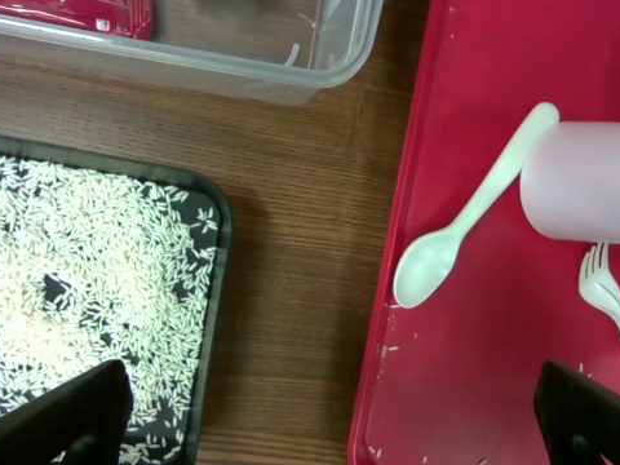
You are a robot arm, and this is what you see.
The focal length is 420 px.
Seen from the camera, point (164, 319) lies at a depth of 24.5 cm.
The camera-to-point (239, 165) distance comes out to 24.6 cm.
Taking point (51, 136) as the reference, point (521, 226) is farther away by 3.6 cm.
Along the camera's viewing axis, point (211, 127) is 24.2 cm out.
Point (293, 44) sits 24.1 cm from the camera.
